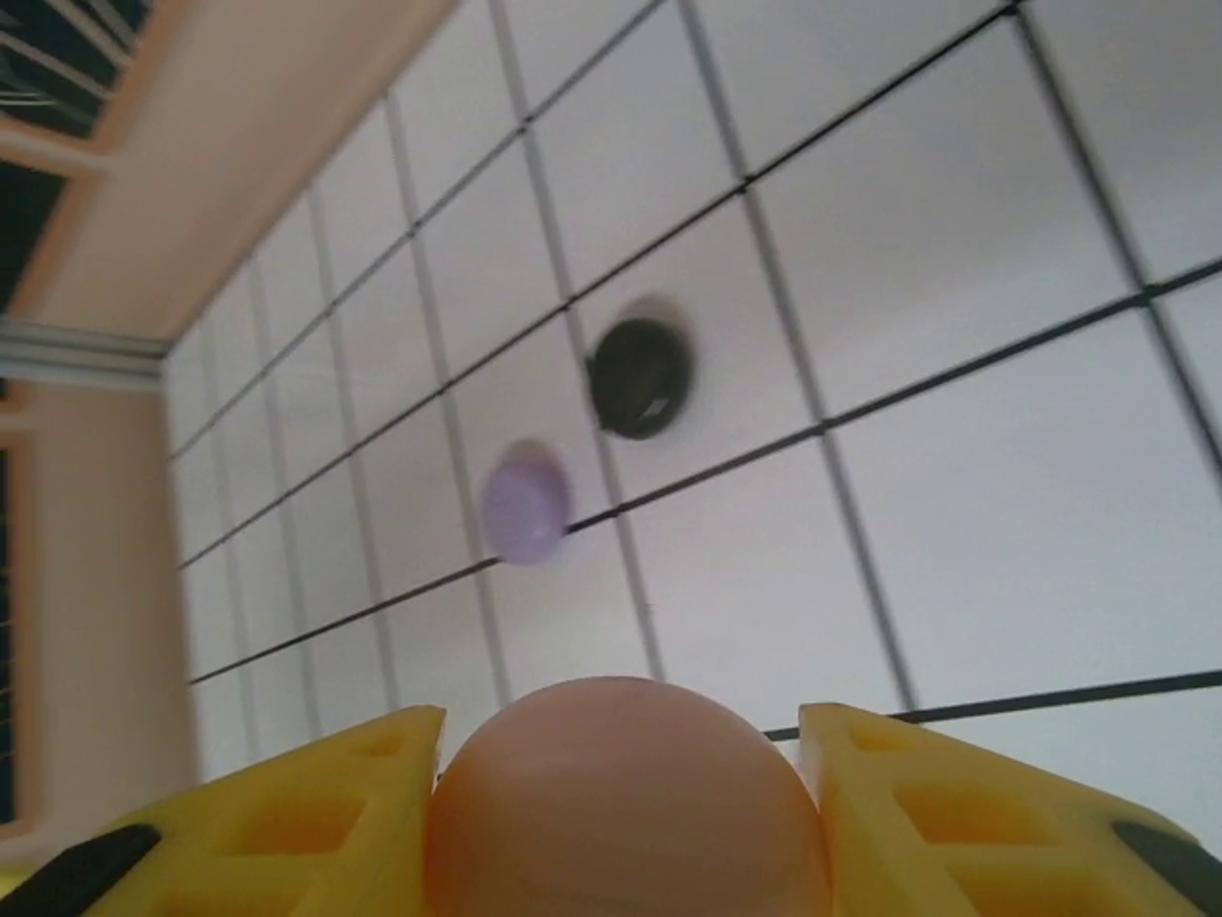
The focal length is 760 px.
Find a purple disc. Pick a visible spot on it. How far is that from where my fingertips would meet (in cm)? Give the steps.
Where the fingertips would meet: at (627, 744), depth: about 9.3 cm
Purple disc: at (526, 507), depth: about 34.0 cm
Forward = object depth - fingertip depth = 34.0 - 9.3 = 24.7 cm
Right of the fingertips: about -4.0 cm
Down from the fingertips: about -1.6 cm
Distance = sqrt(forward^2 + right^2 + down^2) = sqrt(24.7^2 + (-4.0)^2 + (-1.6)^2) = 25.1 cm
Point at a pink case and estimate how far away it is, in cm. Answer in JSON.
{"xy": [631, 822], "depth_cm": 7.7}
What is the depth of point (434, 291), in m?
0.420
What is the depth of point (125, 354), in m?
0.731
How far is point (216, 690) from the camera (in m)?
0.607
